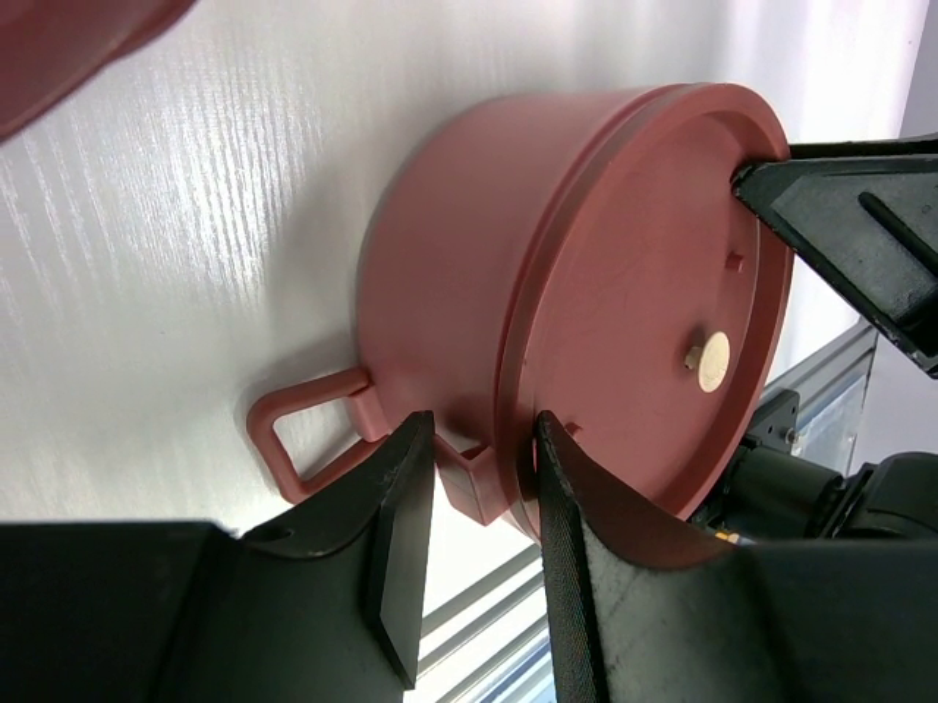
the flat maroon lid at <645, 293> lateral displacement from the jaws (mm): 49 to the right
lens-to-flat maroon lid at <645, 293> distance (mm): 170
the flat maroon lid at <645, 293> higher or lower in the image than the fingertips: higher
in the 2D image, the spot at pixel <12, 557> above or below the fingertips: below
